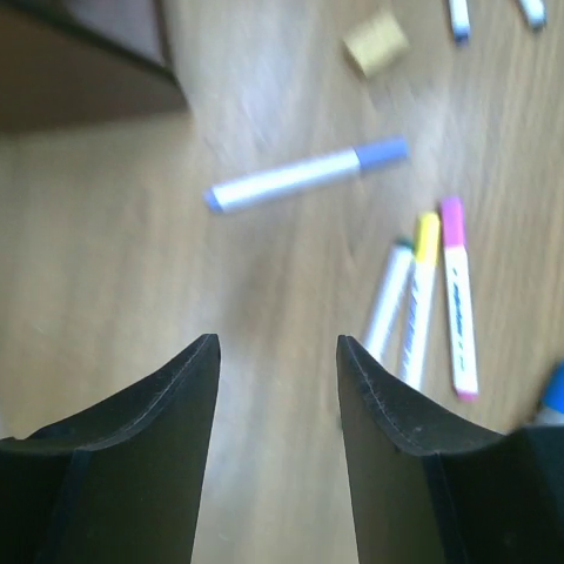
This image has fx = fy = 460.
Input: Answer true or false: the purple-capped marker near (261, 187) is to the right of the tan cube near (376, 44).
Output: False
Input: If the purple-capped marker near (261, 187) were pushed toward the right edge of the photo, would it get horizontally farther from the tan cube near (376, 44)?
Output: No
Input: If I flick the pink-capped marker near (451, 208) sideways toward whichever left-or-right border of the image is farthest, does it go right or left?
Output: Left
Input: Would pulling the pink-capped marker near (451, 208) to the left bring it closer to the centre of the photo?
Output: Yes
